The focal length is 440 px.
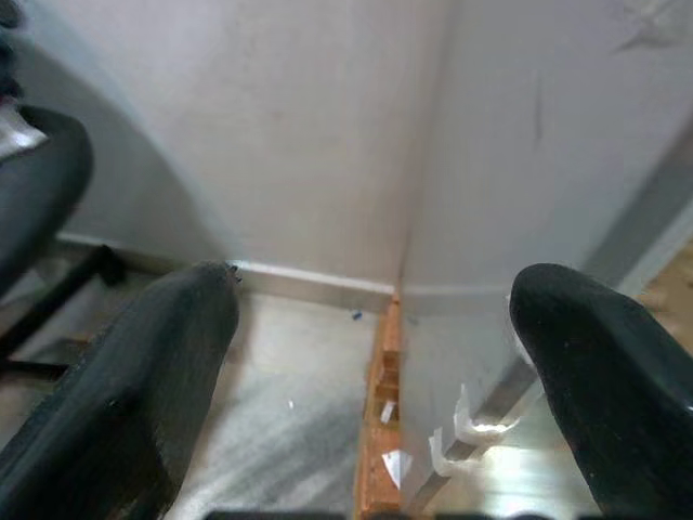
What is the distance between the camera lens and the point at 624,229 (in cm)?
14.5

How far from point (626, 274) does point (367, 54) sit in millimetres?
499

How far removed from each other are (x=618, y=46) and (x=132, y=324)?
0.553 ft

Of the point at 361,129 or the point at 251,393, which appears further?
the point at 251,393

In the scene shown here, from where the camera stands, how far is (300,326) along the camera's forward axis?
0.938 m

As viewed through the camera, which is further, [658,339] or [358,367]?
[358,367]

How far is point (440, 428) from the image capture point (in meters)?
0.371

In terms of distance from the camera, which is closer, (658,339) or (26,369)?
(658,339)

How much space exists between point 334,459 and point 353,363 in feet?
0.612

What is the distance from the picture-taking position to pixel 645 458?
63mm

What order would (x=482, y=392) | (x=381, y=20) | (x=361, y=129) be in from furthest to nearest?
(x=361, y=129)
(x=381, y=20)
(x=482, y=392)

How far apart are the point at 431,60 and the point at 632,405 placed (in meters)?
0.573

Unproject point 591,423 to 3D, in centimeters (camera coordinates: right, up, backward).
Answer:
(4.0, -2.7, -7.4)

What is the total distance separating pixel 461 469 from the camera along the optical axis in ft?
1.189

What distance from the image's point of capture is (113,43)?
614 mm

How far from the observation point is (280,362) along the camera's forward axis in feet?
2.912

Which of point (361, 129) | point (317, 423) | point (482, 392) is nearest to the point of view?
point (482, 392)

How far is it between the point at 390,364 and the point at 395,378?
0.089 feet

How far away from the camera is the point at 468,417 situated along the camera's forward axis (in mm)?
294

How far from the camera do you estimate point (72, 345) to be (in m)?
0.878

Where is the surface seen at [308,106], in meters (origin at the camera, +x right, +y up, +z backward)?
(-0.063, 0.224, -0.642)

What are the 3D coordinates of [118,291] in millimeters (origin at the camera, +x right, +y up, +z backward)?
(-507, -68, -961)

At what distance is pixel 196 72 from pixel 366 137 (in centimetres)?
26.0
